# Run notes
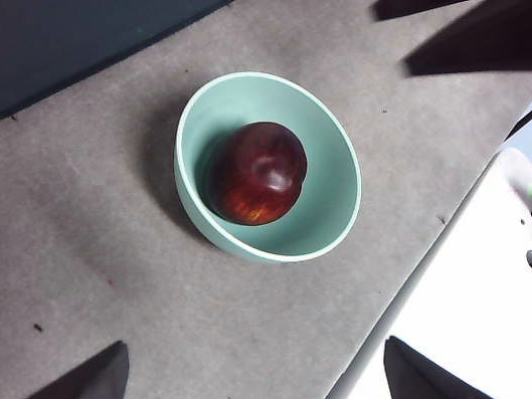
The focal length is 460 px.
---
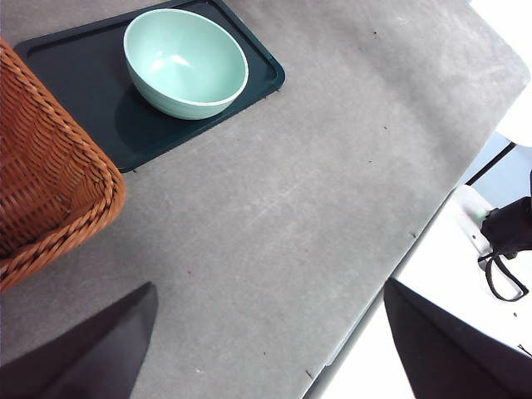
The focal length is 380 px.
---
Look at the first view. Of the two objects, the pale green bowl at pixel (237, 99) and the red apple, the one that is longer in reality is the pale green bowl.
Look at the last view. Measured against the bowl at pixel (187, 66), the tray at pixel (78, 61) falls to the left in the image.
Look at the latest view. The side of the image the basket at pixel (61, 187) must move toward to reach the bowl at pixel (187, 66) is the right.
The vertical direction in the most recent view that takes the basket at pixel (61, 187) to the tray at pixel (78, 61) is up.
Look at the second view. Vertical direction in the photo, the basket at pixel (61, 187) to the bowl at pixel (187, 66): up.
